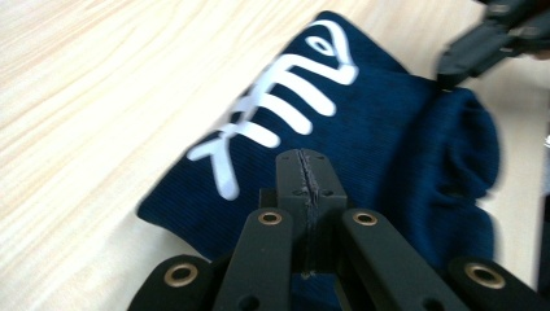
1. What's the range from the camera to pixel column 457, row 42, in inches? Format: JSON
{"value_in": 7.0}
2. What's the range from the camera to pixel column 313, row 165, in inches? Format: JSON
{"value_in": 4.0}
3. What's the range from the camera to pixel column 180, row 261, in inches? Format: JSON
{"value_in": 2.4}
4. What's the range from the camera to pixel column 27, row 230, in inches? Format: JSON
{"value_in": 6.5}
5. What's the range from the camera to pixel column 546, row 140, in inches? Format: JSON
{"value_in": 10.3}
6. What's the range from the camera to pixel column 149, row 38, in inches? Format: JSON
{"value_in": 9.7}
